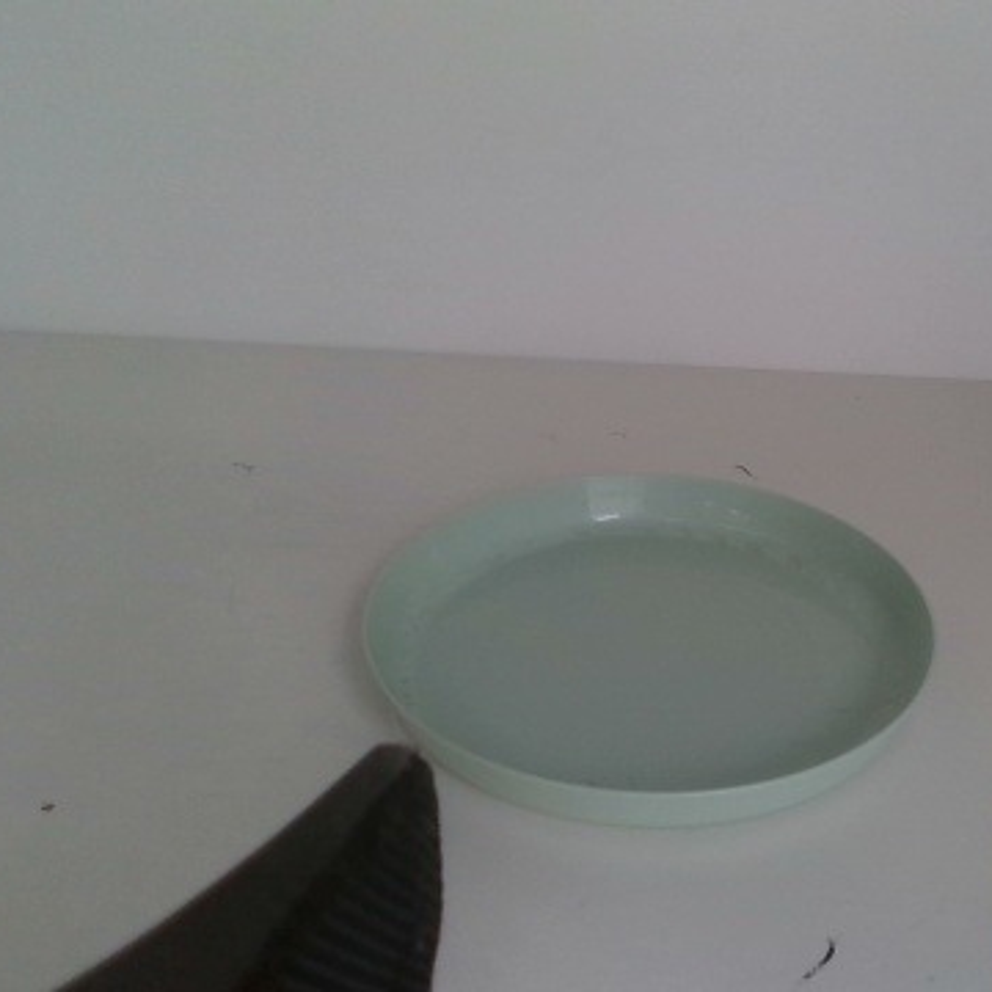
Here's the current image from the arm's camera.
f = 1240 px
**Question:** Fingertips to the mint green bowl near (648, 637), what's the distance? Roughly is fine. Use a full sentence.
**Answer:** The mint green bowl near (648, 637) is located 310 mm from the end effector's fingertips.

